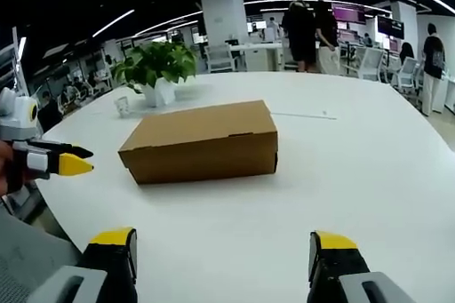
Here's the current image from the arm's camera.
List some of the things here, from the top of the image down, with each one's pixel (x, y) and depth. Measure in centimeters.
1. computer monitor: [344, 35], 230.1 cm
2. white office chair: [219, 59], 316.5 cm
3. white cabinet: [259, 59], 294.0 cm
4. white office chair: [368, 60], 168.5 cm
5. green potted plant: [152, 70], 65.1 cm
6. brown cardboard box: [231, 140], 30.4 cm

